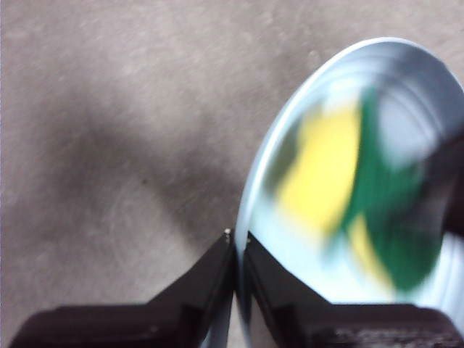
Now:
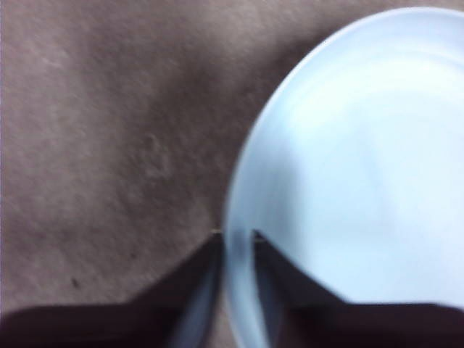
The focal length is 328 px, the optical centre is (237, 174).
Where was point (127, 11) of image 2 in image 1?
out of view
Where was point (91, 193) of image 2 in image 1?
out of view
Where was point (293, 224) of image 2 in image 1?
[105, 220]
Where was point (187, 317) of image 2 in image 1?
on the gripper
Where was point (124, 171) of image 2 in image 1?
out of view
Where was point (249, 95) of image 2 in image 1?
[70, 144]
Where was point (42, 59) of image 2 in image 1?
out of view
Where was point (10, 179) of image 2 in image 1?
out of view
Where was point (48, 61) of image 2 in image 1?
out of view
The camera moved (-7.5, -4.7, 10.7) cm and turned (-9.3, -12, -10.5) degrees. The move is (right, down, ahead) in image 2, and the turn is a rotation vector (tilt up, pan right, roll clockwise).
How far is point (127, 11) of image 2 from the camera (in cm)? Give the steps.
Same point in image 1: out of view, so can't triangulate
Depth ≈ 18.0 cm
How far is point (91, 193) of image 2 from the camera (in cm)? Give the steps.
Same point in image 1: out of view, so can't triangulate
Depth ≈ 16.6 cm
